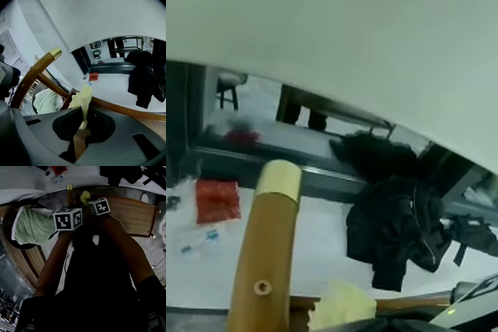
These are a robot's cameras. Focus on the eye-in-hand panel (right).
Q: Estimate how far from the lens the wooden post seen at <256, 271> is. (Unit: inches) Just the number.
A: 3.4
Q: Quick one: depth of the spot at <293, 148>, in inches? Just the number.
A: 33.3
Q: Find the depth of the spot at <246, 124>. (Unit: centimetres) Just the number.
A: 89.1
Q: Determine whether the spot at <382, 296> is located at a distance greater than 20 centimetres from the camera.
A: yes
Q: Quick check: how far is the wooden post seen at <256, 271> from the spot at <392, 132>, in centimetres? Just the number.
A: 133.0
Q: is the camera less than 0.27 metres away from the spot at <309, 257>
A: no
